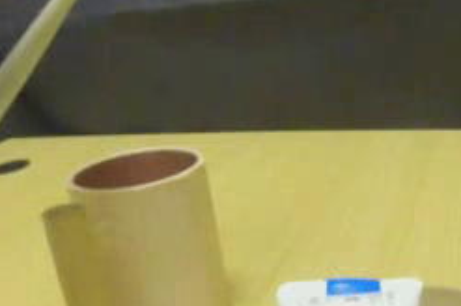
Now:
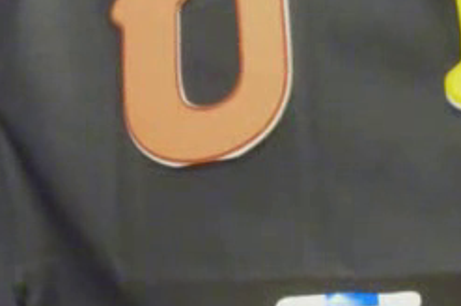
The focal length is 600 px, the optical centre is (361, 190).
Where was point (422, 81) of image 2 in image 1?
out of view
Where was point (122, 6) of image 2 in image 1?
out of view
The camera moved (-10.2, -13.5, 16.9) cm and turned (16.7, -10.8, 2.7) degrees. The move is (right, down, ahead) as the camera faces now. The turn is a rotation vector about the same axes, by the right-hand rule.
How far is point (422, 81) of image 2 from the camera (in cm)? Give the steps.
Same point in image 1: out of view, so can't triangulate
Depth by eye ~ 61.0 cm
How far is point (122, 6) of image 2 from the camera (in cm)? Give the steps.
Same point in image 1: out of view, so can't triangulate
Depth by eye ~ 82.0 cm
